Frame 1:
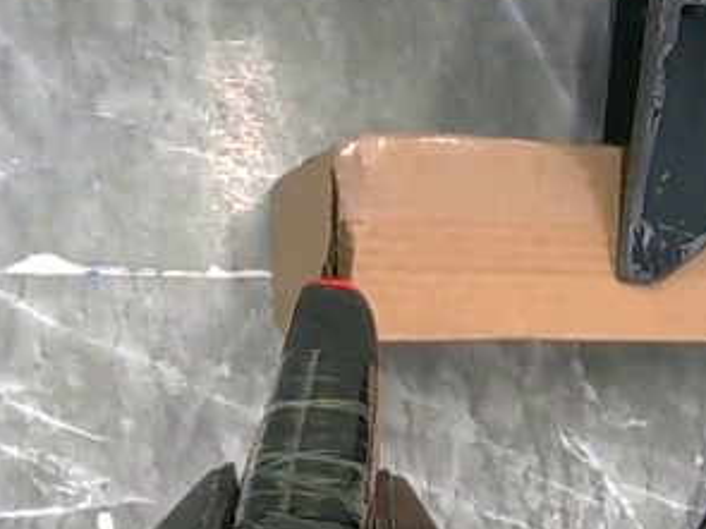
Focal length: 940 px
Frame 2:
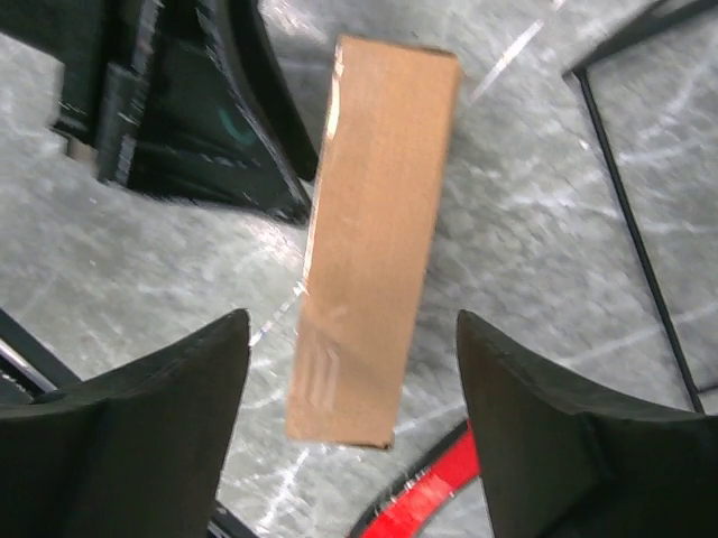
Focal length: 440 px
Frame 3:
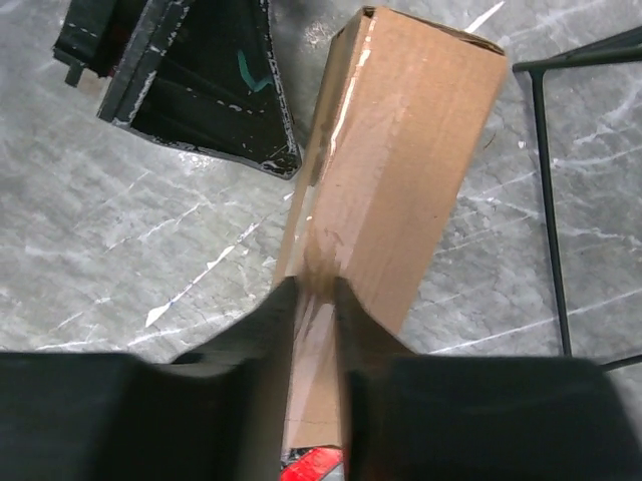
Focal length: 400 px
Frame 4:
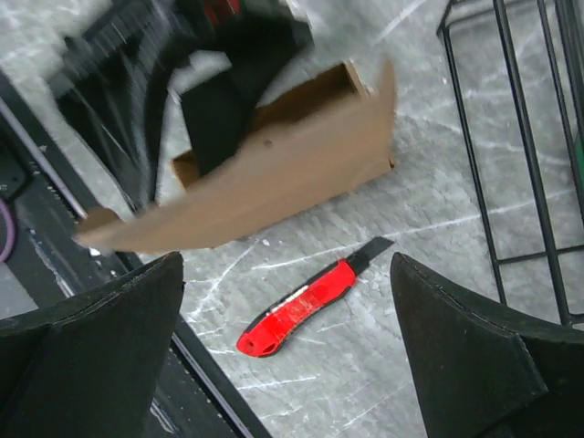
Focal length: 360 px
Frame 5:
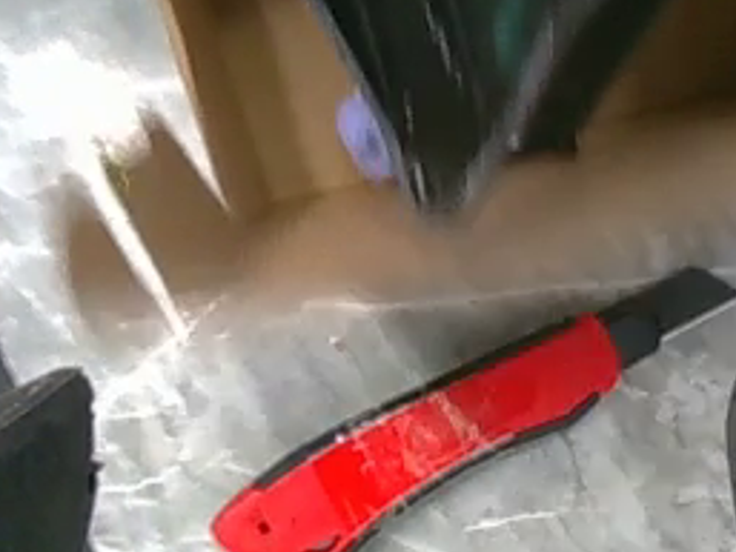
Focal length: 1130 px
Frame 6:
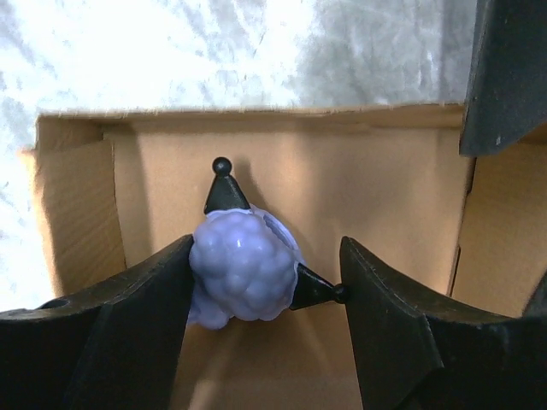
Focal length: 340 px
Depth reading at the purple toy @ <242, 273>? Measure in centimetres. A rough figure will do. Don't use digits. Twelve centimetres.
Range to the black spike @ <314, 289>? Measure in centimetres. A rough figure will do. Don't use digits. Thirteen centimetres.
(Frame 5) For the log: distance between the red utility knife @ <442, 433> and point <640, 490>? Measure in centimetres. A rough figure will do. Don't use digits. Seven centimetres.
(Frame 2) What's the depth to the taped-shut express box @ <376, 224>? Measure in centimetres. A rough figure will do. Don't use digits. Nineteen centimetres.
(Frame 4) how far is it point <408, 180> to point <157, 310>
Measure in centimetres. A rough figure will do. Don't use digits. Twenty-seven centimetres.
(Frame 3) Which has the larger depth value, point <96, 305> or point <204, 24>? Point <96, 305>.
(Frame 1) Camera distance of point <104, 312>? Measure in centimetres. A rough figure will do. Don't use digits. Thirty-one centimetres.
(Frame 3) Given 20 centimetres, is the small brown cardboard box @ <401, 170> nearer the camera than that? Yes.
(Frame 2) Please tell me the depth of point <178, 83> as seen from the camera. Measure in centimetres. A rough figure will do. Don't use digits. Fifteen centimetres.
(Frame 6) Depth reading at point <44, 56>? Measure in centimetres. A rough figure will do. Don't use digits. Fourteen centimetres.
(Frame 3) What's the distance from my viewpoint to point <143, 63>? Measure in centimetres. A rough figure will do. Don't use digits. Twelve centimetres.
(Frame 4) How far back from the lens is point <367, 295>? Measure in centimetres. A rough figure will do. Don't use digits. Thirty-six centimetres.
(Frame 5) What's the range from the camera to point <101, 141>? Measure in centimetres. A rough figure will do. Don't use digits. Forty centimetres.
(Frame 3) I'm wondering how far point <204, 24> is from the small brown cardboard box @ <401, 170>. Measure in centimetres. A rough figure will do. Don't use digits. Eight centimetres.
